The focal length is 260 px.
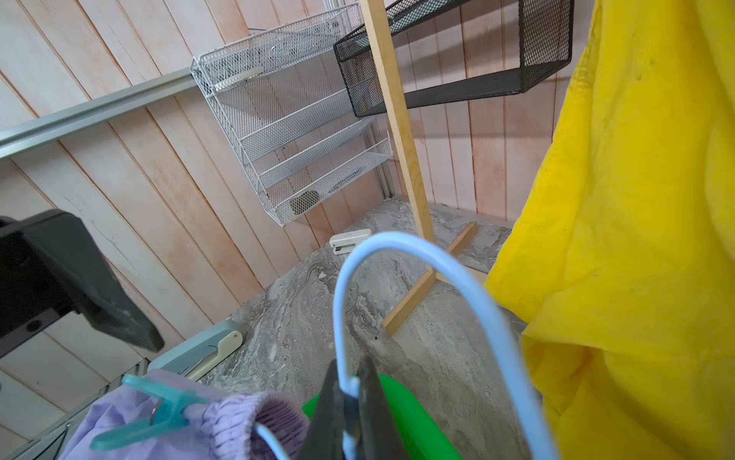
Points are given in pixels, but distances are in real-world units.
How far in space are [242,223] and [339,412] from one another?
0.609 metres

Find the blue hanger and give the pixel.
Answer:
(389, 240)

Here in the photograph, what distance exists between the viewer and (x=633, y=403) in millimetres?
180

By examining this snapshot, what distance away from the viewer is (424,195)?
1.260ft

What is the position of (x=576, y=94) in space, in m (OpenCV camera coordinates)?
(0.224, -0.123, 0.256)

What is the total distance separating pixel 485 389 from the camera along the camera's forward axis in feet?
0.991

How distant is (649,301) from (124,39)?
0.763 m

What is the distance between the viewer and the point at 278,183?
55.0 cm

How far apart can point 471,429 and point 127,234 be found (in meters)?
0.644

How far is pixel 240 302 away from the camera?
0.654 m

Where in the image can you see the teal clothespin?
(175,416)

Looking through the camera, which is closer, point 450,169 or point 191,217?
point 191,217

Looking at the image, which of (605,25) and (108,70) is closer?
(605,25)

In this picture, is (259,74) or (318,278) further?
(318,278)

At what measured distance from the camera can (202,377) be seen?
1.527ft

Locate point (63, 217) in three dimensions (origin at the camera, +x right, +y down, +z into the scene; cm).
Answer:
(-13.7, -0.4, 12.2)

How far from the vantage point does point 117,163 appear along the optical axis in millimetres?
473

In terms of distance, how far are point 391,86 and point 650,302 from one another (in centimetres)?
30.1

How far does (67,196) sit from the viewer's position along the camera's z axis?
1.473 ft
